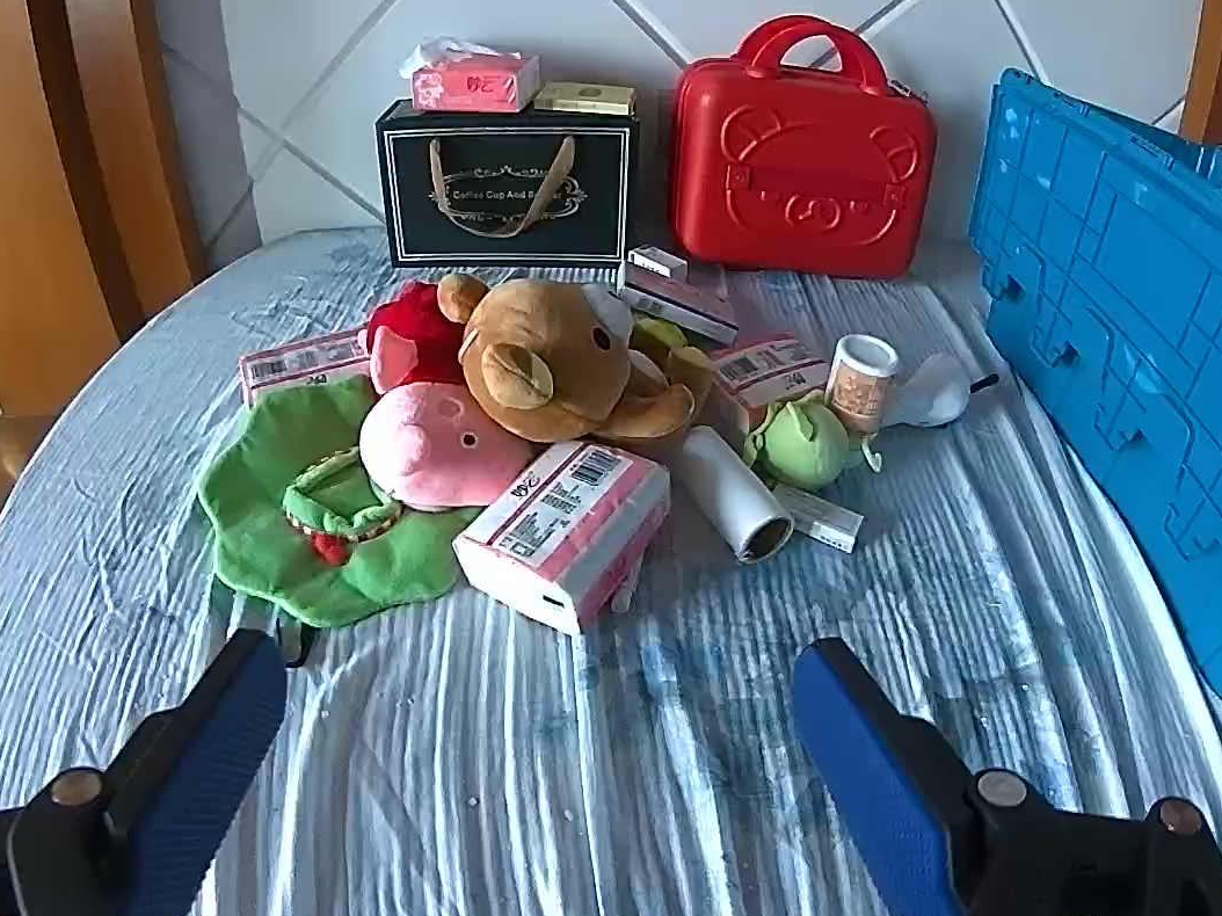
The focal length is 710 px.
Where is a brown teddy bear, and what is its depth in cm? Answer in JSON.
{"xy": [550, 366], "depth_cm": 42.5}
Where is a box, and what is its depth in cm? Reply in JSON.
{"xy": [582, 513], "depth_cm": 43.4}
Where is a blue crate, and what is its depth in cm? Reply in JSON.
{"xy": [1124, 256], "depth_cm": 39.6}
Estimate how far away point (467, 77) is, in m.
0.656
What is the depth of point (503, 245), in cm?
77.8
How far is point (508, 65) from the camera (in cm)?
65.5
